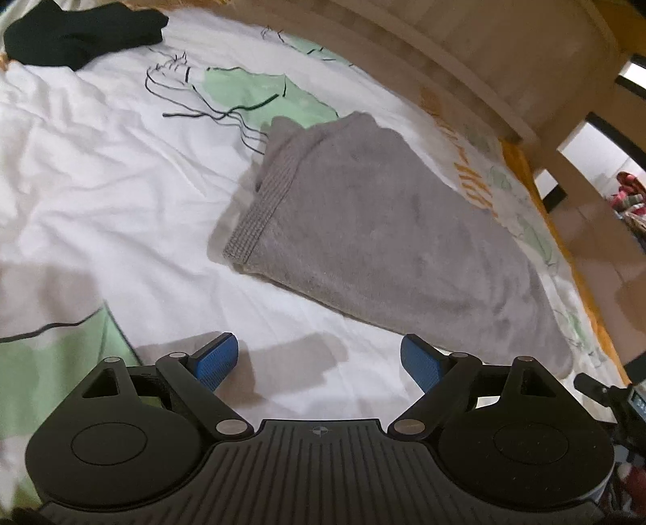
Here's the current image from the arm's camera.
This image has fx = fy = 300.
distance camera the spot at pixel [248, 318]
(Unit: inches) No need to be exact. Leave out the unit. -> 6
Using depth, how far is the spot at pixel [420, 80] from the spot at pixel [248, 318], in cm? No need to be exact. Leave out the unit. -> 112
